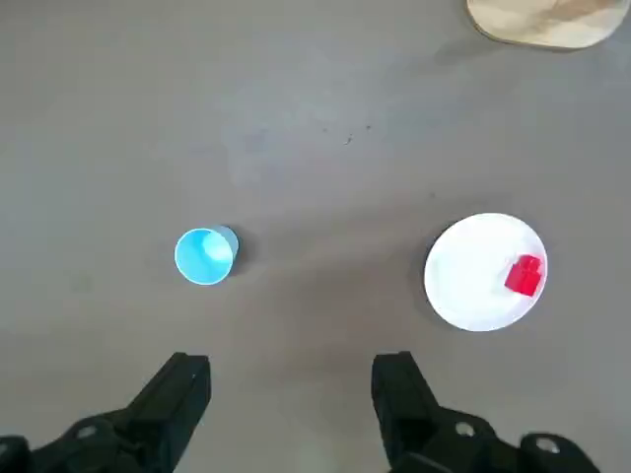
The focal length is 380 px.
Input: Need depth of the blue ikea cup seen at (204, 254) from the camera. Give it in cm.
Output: 56.6 cm
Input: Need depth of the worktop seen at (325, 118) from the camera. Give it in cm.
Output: 54.0 cm
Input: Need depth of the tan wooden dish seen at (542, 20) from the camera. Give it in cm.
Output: 50.5 cm
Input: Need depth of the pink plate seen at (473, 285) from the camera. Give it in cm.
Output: 57.8 cm
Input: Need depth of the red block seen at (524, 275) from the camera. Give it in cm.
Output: 55.6 cm
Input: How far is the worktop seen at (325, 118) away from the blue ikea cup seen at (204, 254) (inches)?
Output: 10.4 in
